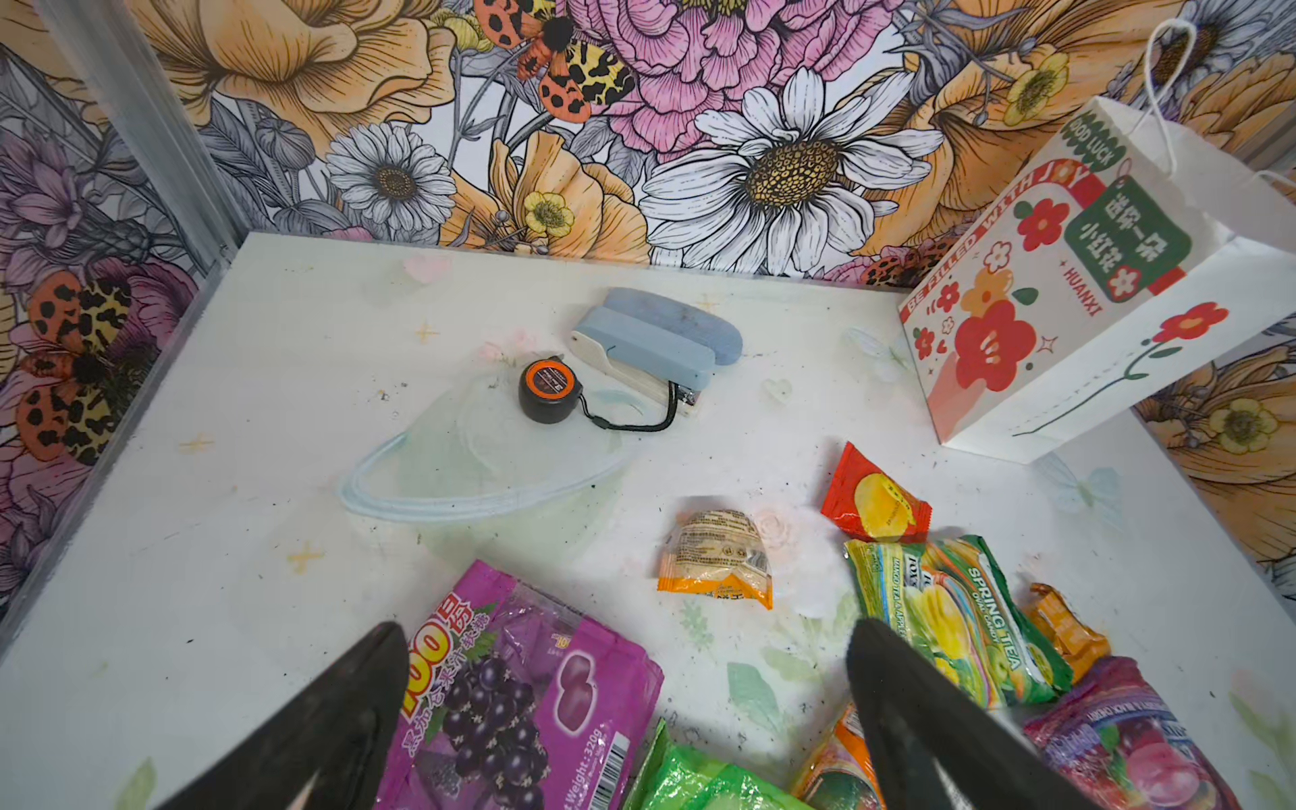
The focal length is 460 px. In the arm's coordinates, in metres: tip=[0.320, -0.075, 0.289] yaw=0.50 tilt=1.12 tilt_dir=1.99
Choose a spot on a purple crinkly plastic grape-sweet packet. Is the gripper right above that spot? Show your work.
Purple crinkly plastic grape-sweet packet: pixel (528, 704)
Going straight down, the gripper lands at: (567, 722)
Error right in the image ≈ -0.023 m
Error up in the image ≈ 0.009 m
Image right, in the arm's axes = (cos(yaw), sin(yaw)) = (cos(0.50), sin(0.50)) = (0.878, 0.479)
Image up, in the arm's axes = (-sin(yaw), cos(yaw)) = (-0.479, 0.878)
Move = error right × image right + error up × image up = -0.023 × (0.878, 0.479) + 0.009 × (-0.479, 0.878) = (-0.025, -0.003) m
Goal = tip + move = (0.320, -0.075) + (-0.025, -0.003) = (0.295, -0.078) m
Length of the move = √((-0.025)² + (-0.003)²) = 0.025 m
Lined up (within 0.02 m)? 0.025 ≥ 0.02, so no
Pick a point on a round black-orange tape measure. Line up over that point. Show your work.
Round black-orange tape measure: pixel (547, 386)
Going straight down, the gripper lands at: (567, 722)
Error right in the image ≈ -0.035 m
Error up in the image ≈ 0.241 m
Image right, in the arm's axes = (cos(yaw), sin(yaw)) = (cos(0.50), sin(0.50)) = (0.878, 0.479)
Image up, in the arm's axes = (-sin(yaw), cos(yaw)) = (-0.479, 0.878)
Move = error right × image right + error up × image up = -0.035 × (0.878, 0.479) + 0.241 × (-0.479, 0.878) = (-0.146, 0.195) m
Goal = tip + move = (0.320, -0.075) + (-0.146, 0.195) = (0.174, 0.120) m
Length of the move = √((-0.146)² + 0.195²) = 0.244 m
Lined up before the move (within 0.02 m)? 0.244 ≥ 0.02, so no
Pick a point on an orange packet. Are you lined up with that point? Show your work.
Orange packet: pixel (871, 507)
Going straight down, the gripper lands at: (567, 722)
Error right in the image ≈ 0.273 m
Error up in the image ≈ 0.156 m
Image right, in the arm's axes = (cos(yaw), sin(yaw)) = (cos(0.50), sin(0.50)) = (0.878, 0.479)
Image up, in the arm's axes = (-sin(yaw), cos(yaw)) = (-0.479, 0.878)
Move = error right × image right + error up × image up = 0.273 × (0.878, 0.479) + 0.156 × (-0.479, 0.878) = (0.165, 0.268) m
Goal = tip + move = (0.320, -0.075) + (0.165, 0.268) = (0.485, 0.193) m
Length of the move = √(0.165² + 0.268²) = 0.315 m
Lined up (within 0.02 m)? 0.315 ≥ 0.02, so no
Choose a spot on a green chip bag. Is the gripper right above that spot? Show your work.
Green chip bag: pixel (933, 586)
Going straight down, the gripper lands at: (567, 722)
Error right in the image ≈ 0.307 m
Error up in the image ≈ 0.090 m
Image right, in the arm's axes = (cos(yaw), sin(yaw)) = (cos(0.50), sin(0.50)) = (0.878, 0.479)
Image up, in the arm's axes = (-sin(yaw), cos(yaw)) = (-0.479, 0.878)
Move = error right × image right + error up × image up = 0.307 × (0.878, 0.479) + 0.090 × (-0.479, 0.878) = (0.226, 0.226) m
Goal = tip + move = (0.320, -0.075) + (0.226, 0.226) = (0.546, 0.151) m
Length of the move = √(0.226² + 0.226²) = 0.320 m
Lined up (within 0.02 m)? 0.320 ≥ 0.02, so no
